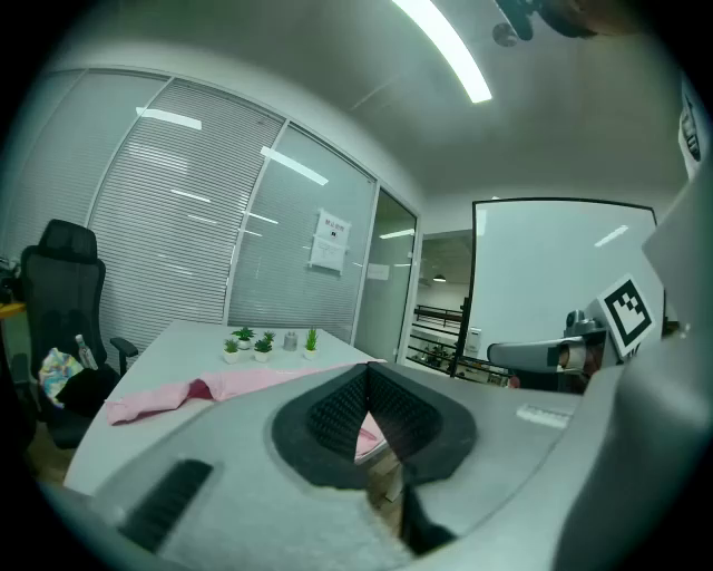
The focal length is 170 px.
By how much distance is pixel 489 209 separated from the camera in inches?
30.72

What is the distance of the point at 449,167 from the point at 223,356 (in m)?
3.42

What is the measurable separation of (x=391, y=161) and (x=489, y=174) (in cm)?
147.2

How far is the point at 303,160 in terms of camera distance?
3.860 feet

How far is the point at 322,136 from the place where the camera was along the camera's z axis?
1.22 meters

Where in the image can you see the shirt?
(213, 387)

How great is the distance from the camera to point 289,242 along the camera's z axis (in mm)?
1179

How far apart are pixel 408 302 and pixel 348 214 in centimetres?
146.6

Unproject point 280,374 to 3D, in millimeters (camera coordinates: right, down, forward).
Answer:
(-288, 325, 514)

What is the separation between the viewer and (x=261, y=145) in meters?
0.93

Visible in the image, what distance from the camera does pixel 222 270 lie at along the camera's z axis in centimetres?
87.9

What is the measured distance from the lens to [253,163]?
923 mm

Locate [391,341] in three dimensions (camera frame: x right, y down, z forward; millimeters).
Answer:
(408, 835, 2242)

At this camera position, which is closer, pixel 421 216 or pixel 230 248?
pixel 230 248

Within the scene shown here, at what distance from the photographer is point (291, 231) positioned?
118.4 cm

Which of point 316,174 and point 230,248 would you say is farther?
point 316,174

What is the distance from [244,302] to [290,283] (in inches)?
13.84

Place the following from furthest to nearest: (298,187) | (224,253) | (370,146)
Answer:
1. (370,146)
2. (298,187)
3. (224,253)
